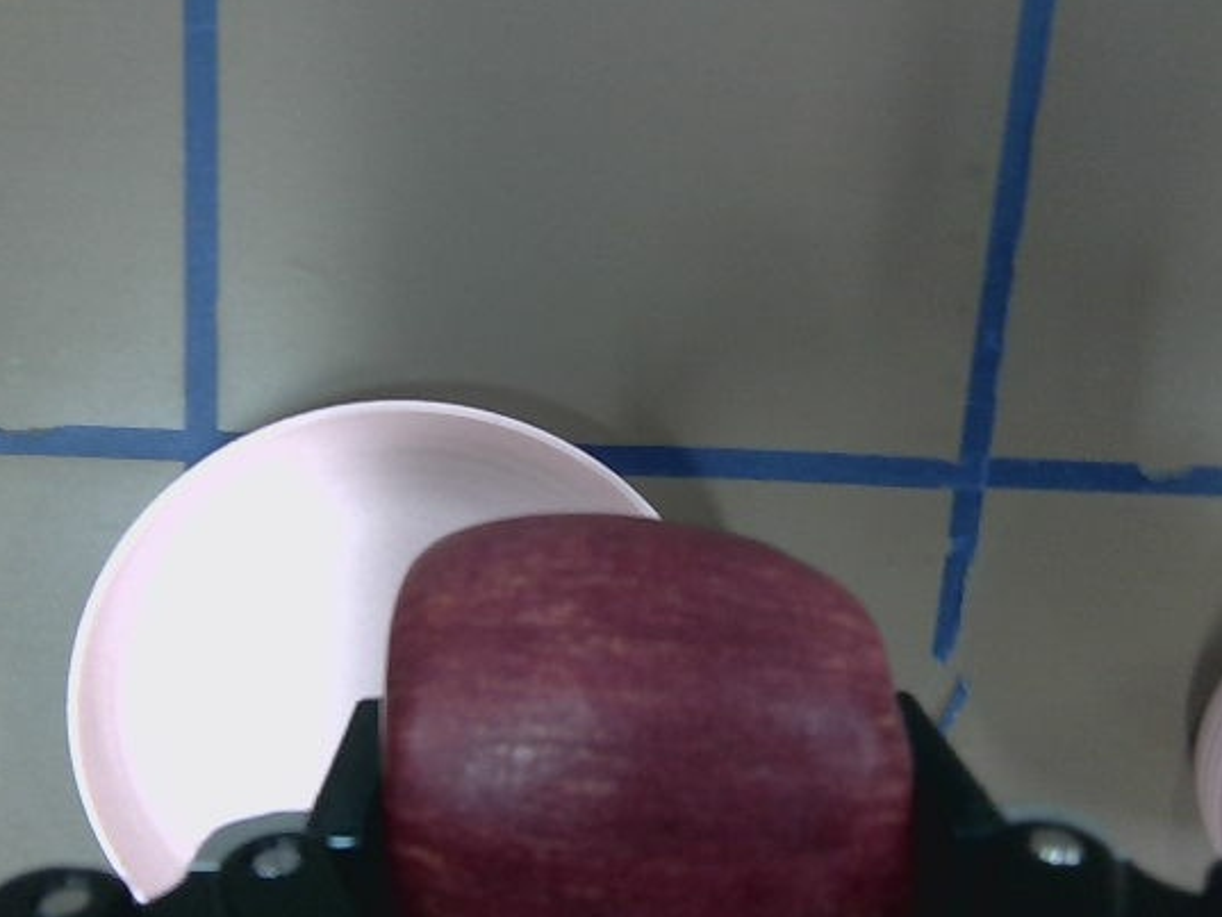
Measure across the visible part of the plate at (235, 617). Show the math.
Physical size ≈ 16.7 cm
Edge pixels: (79, 780), (509, 419)
Apparent size = √((509 - 79)² + (780 - 419)²) = 561 px
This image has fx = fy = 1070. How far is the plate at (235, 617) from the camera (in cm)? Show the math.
Depth = focal length · physical size / apparent size = 1070 · 16.7 / 561 = 31.9 cm
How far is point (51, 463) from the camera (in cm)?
32.6
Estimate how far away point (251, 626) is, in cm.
33.2
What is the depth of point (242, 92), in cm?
30.6
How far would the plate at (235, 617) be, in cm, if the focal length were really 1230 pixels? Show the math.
Depth = focal length · physical size / apparent size = 1230 · 16.7 / 561 = 36.6 cm
